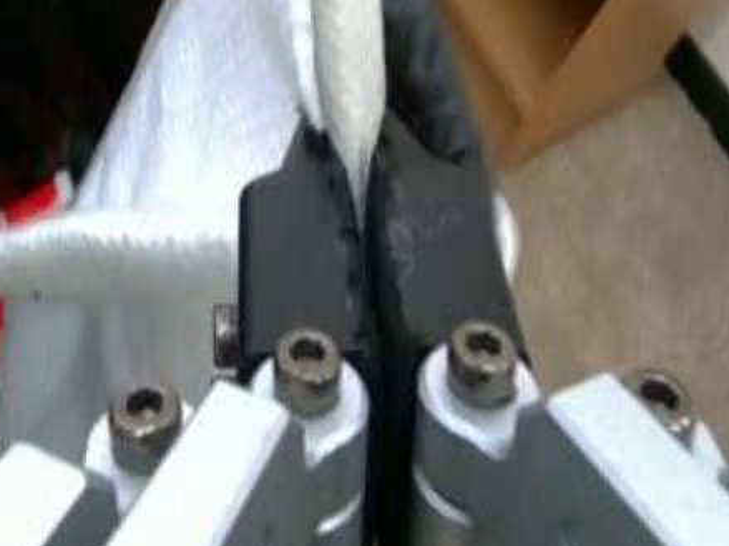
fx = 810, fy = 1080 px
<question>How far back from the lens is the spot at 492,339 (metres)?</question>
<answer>0.095</answer>
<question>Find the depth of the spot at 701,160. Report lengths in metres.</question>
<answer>1.106</answer>
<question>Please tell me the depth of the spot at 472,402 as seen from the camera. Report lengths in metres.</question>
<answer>0.091</answer>
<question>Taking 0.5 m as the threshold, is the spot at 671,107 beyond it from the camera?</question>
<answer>Yes.</answer>
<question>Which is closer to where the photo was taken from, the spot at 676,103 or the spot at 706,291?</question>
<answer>spot at 706,291</answer>
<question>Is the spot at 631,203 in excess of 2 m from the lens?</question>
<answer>No.</answer>
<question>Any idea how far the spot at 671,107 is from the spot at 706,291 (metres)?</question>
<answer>0.230</answer>
